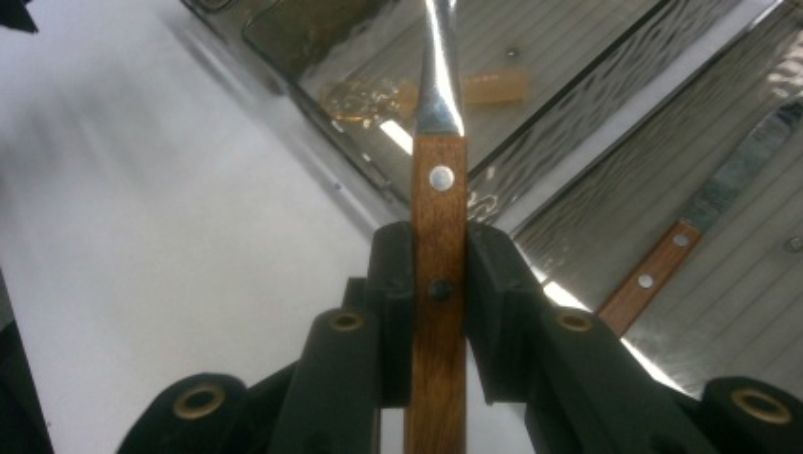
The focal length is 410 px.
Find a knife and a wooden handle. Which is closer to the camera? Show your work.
Knife: at (749, 157), depth ≈ 21.1 cm
Wooden handle: at (624, 307), depth ≈ 18.8 cm
Comparison: 18.8 < 21.1
Answer: wooden handle
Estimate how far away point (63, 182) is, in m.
0.314
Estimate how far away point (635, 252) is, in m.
0.207
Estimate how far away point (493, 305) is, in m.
0.071
